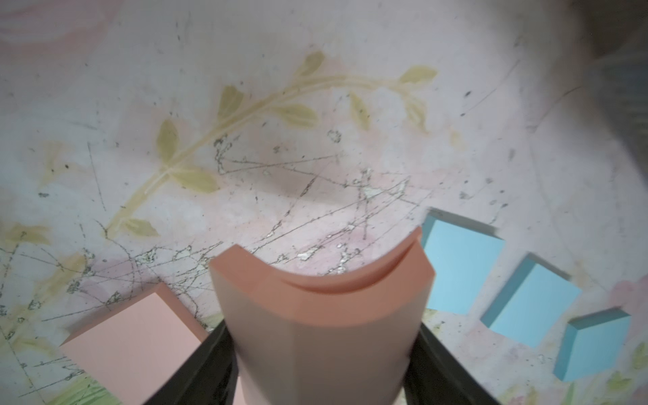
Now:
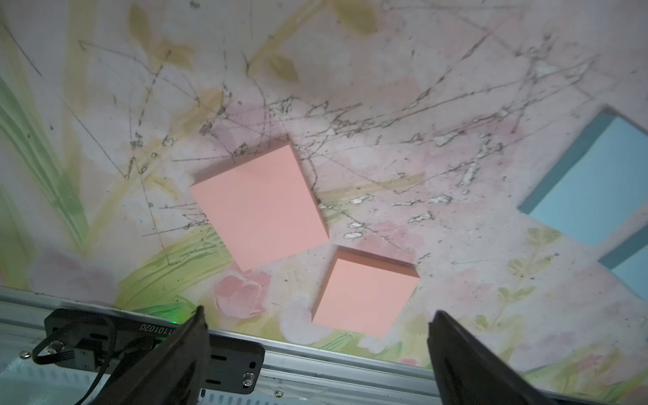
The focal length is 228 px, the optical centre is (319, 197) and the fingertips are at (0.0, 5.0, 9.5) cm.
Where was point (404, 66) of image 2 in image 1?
[252, 209]
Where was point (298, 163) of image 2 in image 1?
[169, 302]
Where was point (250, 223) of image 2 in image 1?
[132, 365]
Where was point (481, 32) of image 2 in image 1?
[309, 176]
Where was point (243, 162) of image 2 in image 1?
[118, 310]
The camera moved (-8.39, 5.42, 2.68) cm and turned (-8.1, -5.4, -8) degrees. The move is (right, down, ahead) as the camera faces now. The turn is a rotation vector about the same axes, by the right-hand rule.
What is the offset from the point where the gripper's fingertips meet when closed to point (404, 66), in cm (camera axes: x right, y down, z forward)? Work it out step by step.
In image 1: (252, 209)
Lens distortion: small
Corrected for the turn = (252, 209) rotated by (8.1, 5.4, 8) degrees = (276, 169)
Parallax in x = 276 - 404 = -128 px
Pixels from centre = 276 - 319 = -43 px
Depth = (focal length * move right - pixels from centre * move ahead) / parallax = (228 * (-8.39) - (-43) * 2.68) / (-128) = (-1912.92 - (-115.24)) / (-128) = -1797.68 / (-128) = 14.0 cm
Right of the camera ≈ 5.3 cm
Down from the camera ≈ -7.5 cm
Offset = (right, down, depth) - fingertips = (5.3, -7.5, 14.0) - (0.0, 5.0, 9.5) = (5.3, -12.5, 4.5) cm
Between the fingers? no
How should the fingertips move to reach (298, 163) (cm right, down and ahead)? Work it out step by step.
In image 1: (169, 302)
Lens distortion: small
Corrected for the turn = (169, 302) rotated by (8.1, 5.4, 8) degrees = (194, 243)
Parallax in x = 194 - 298 = -104 px
Pixels from centre = 194 - 319 = -125 px
Depth = (focal length * move right - pixels from centre * move ahead) / parallax = (228 * (-8.39) - (-125) * 2.68) / (-104) = (-1912.92 - (-335)) / (-104) = -1577.92 / (-104) = 15.2 cm
Right of the camera ≈ -1.4 cm
Down from the camera ≈ -2.1 cm
Offset = (right, down, depth) - fingertips = (-1.4, -2.1, 15.2) - (0.0, 5.0, 9.5) = (-1.4, -7.1, 5.7) cm
Between the fingers? no
